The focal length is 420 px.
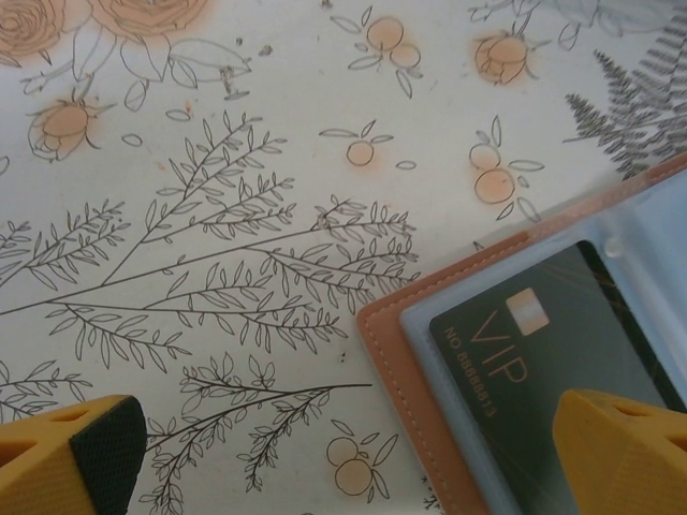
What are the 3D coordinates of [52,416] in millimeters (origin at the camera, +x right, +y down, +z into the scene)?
(-55, 31, 80)

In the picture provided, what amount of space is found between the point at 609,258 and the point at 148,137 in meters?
0.141

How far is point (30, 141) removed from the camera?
0.415ft

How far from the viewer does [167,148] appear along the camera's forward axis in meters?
0.128

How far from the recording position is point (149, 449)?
11.6 centimetres

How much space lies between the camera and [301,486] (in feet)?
0.381

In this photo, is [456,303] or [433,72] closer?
[456,303]

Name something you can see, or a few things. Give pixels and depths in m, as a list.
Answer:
- dark VIP credit card [537, 343]: 0.113 m

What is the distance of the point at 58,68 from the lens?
13.0cm

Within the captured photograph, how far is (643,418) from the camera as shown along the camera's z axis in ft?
0.246

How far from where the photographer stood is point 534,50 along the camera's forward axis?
0.457 ft

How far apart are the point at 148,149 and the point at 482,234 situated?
0.345 feet

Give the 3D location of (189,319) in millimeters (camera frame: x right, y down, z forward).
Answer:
(-43, 18, 121)

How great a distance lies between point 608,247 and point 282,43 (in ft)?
0.385

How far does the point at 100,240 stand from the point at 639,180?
0.166 metres

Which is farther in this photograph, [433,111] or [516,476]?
[433,111]

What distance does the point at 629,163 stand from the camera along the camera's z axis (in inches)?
5.32
